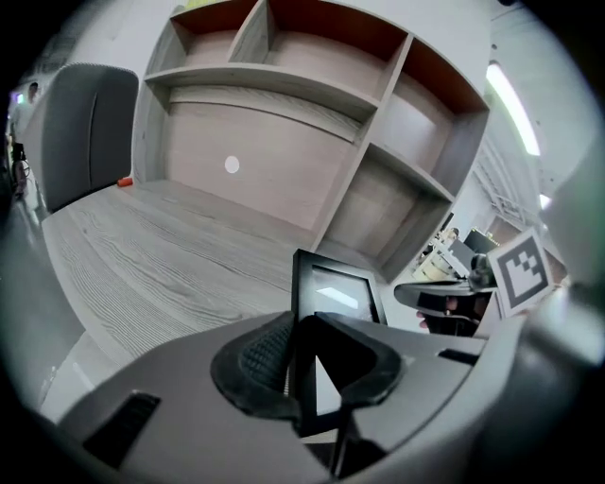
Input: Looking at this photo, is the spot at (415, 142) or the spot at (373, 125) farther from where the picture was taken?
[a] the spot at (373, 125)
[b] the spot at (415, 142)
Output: b
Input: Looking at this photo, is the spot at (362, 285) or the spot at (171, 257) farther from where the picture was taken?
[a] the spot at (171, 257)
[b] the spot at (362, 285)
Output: a
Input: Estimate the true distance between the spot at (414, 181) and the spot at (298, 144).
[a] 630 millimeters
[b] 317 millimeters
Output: b
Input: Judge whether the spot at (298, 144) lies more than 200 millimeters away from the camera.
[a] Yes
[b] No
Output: a
